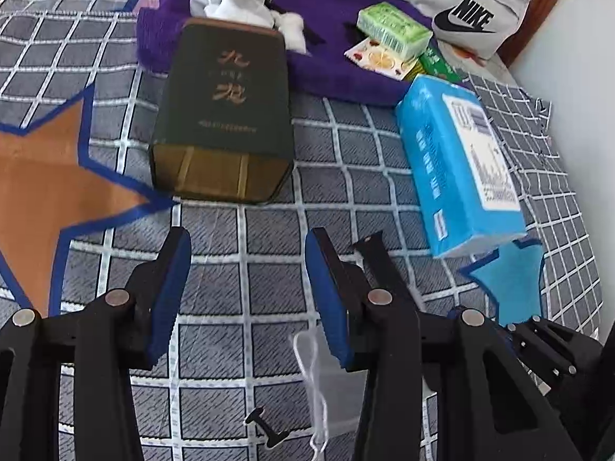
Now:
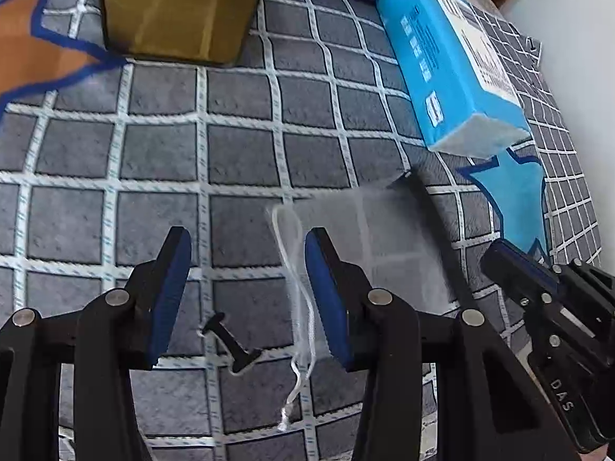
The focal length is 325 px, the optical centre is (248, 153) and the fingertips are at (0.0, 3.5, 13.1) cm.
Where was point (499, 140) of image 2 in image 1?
[498, 243]
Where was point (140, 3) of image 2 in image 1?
[184, 146]
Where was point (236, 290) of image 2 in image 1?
[270, 392]
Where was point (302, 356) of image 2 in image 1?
[318, 437]
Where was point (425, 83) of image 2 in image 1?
[434, 199]
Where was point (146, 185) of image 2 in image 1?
[201, 318]
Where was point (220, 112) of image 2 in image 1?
[258, 251]
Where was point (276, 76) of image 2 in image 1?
[304, 210]
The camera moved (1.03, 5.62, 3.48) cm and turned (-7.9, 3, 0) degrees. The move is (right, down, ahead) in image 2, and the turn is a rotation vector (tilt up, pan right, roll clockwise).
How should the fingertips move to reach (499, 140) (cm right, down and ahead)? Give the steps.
In image 1: (498, 243)
Lens distortion: too large to triangulate
Estimated depth ~ 19.2 cm
Right of the camera ~ 19.1 cm
Down from the camera ~ -1.0 cm
From the fingertips = (right, down, depth) - fingertips = (19.1, -1.0, 19.2) - (0.0, 3.5, 13.1) = (19.1, -4.5, 6.1) cm
Between the fingers? no
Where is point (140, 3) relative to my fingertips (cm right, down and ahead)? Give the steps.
In image 1: (184, 146)
Lens distortion: too large to triangulate
Estimated depth ~ 14.3 cm
Right of the camera ~ -5.3 cm
Down from the camera ~ -7.5 cm
From the fingertips = (right, down, depth) - fingertips = (-5.3, -7.5, 14.3) - (0.0, 3.5, 13.1) = (-5.3, -11.0, 1.2) cm
Between the fingers? no
